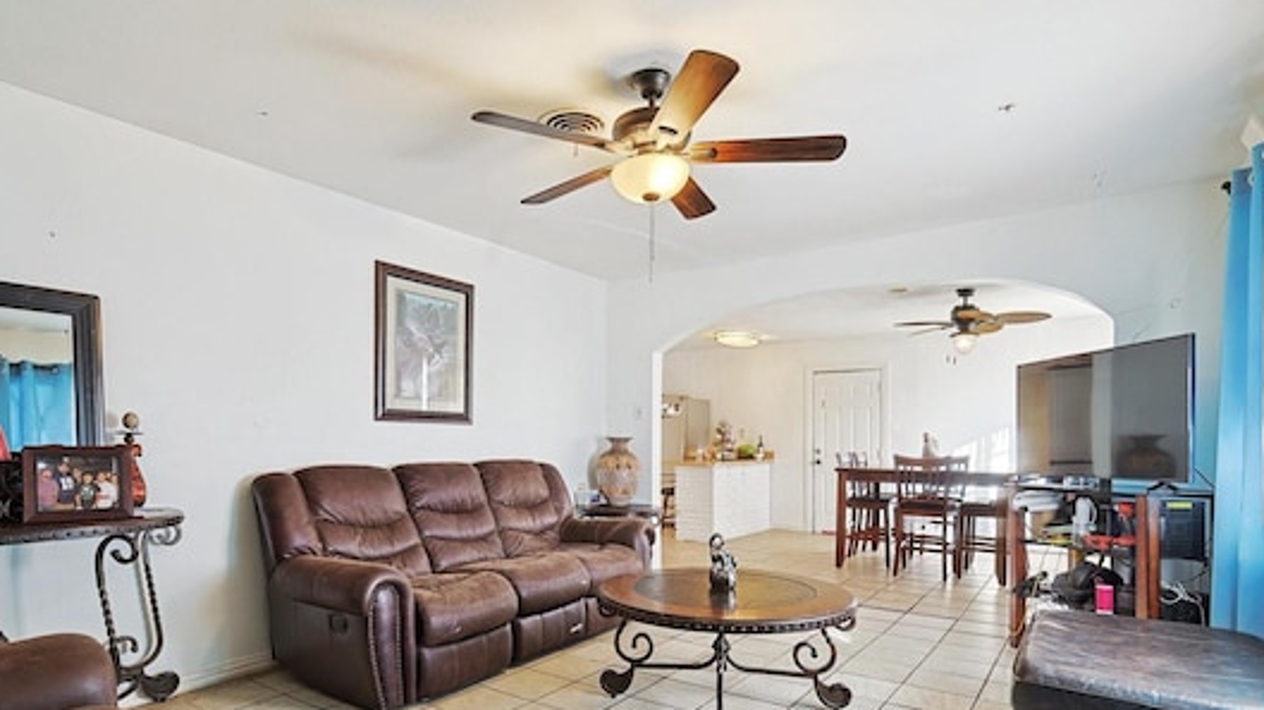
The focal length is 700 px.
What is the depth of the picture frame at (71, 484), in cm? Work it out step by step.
Edge pixels: (21, 484), (132, 484)
Actual size ≈ 40.2 cm
Apparent size = 132 − 21 = 111 px
Distance from the camera = focal length × actual size ÷ apparent size = 700 × 40.2 ÷ 111 = 253.5 cm
